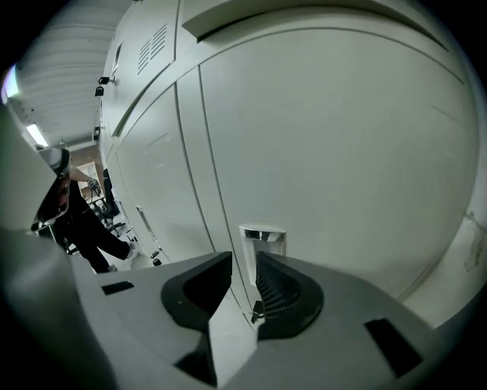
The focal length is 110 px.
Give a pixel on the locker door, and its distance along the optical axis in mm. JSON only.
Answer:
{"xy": [342, 152], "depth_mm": 52}

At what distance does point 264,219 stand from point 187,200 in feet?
0.27

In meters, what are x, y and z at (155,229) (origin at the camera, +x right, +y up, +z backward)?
(-0.185, -0.071, -0.200)

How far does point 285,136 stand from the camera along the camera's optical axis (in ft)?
0.20

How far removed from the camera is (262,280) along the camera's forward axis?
0.09 metres

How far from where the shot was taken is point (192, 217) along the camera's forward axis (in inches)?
4.86

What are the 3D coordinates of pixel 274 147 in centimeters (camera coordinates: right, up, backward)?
(1.8, 2.9, -6.6)

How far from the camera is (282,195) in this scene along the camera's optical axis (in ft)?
0.25

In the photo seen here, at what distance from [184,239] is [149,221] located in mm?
117

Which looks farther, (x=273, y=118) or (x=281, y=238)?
(x=281, y=238)

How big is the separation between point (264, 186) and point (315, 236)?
53 mm

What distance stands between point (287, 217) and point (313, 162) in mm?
41

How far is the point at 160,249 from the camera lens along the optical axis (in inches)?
9.44

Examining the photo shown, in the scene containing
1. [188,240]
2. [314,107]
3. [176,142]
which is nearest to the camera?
[314,107]

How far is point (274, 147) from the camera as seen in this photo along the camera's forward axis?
6.6cm

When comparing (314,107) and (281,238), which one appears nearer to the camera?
(314,107)

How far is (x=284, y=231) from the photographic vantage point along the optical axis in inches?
3.31

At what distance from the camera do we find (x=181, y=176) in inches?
4.17

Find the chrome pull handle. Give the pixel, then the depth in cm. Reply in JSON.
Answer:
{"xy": [264, 235], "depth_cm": 9.2}
